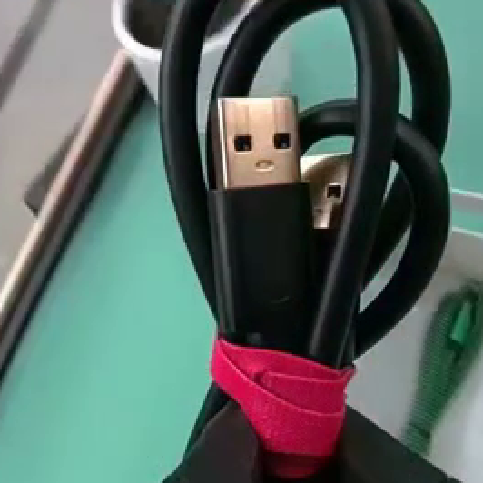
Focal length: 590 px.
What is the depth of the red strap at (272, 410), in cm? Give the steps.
Real size ≈ 1.4 cm
Edges: (264, 449), (285, 353)
Size in pixels = √((285 − 264)² + (449 − 353)²) = 98 px
Distance from the camera = focal length × real size / size in pixels = 590 × 1.4 / 98 = 8.4 cm
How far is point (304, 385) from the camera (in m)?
0.08
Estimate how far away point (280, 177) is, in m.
0.08
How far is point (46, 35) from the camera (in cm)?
183.3
